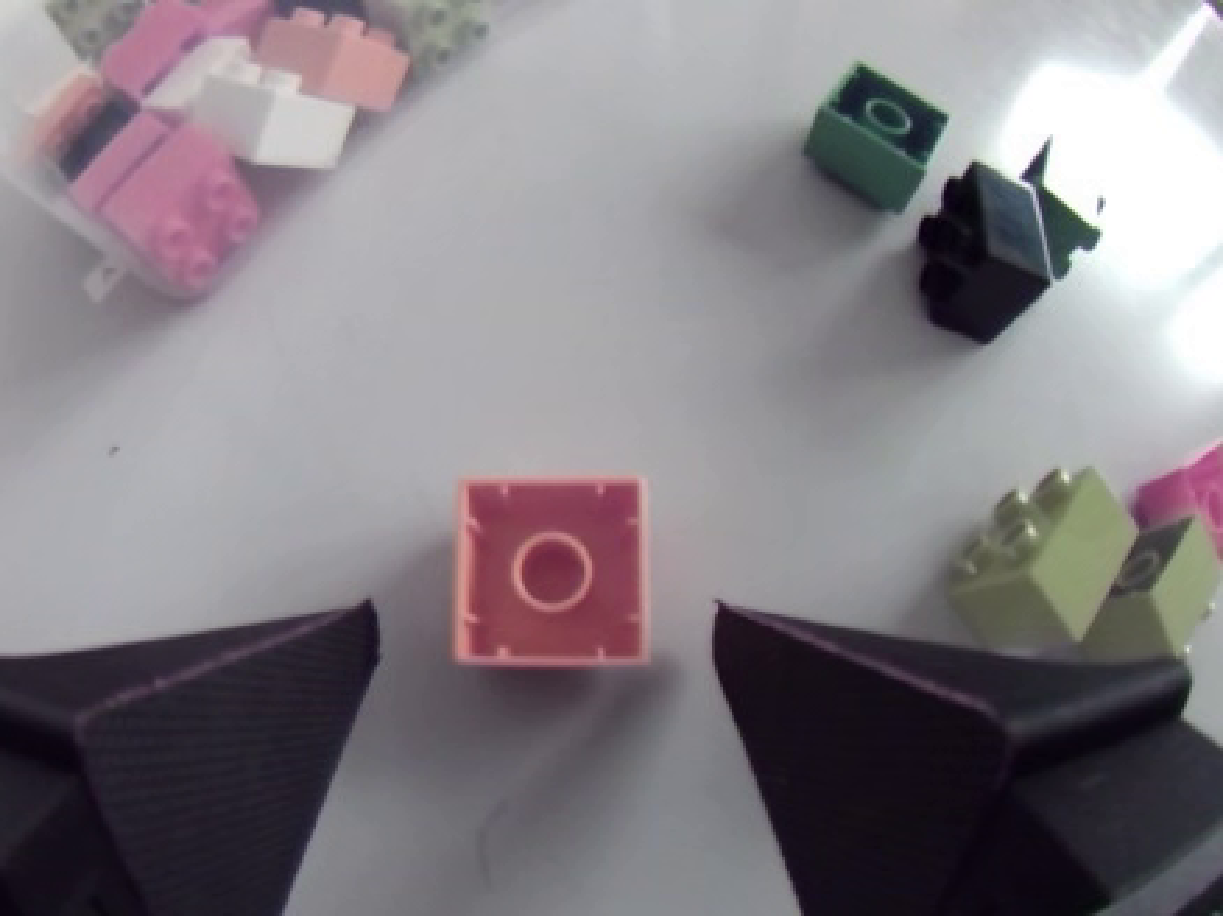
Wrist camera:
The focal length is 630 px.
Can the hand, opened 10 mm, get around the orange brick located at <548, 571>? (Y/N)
N.
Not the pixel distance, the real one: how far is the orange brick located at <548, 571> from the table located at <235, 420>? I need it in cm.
~8.6 cm
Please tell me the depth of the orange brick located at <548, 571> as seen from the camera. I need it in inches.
The camera is 4.1 in from the orange brick located at <548, 571>.
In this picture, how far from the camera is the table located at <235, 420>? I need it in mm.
139 mm.
